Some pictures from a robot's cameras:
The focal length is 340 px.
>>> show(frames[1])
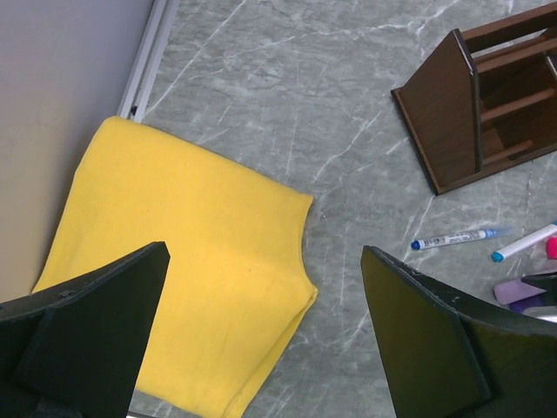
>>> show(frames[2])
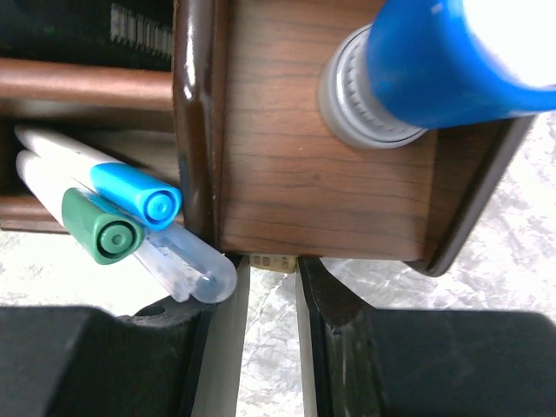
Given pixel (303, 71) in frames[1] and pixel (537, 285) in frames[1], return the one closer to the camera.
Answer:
pixel (537, 285) in frames[1]
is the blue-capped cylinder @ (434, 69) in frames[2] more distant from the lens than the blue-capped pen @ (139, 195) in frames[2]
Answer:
nope
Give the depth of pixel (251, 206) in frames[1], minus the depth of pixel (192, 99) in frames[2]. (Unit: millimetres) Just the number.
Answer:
307
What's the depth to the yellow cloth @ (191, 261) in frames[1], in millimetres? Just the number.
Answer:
373
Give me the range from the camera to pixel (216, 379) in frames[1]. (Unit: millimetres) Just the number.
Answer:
352
